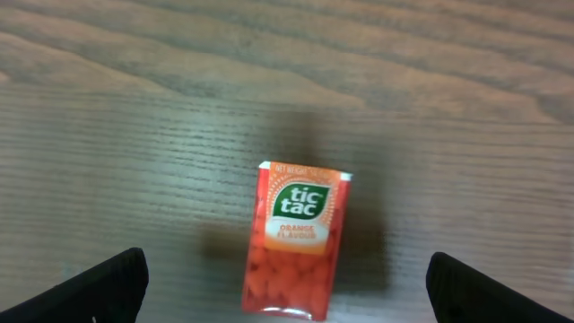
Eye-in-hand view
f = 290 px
How far away from the viewer does point 426,117 sit?
=> 127 mm
How far is it from point 426,117 over to point 322,89?
=> 47 mm
What's the depth of point 474,121 in this frame?
=> 127 mm
What's the as-the-crow-flies distance from point 474,121 to point 421,100?
=> 25 mm
I'd like the distance from the camera to point 400,298.
=> 127 mm
How much distance separates the camera from point 529,56?
=> 128 mm
I want to know how far point 322,89 is from the camera.
=> 127 mm
So how far away from us is point 176,145 in this picture?
=> 127 mm
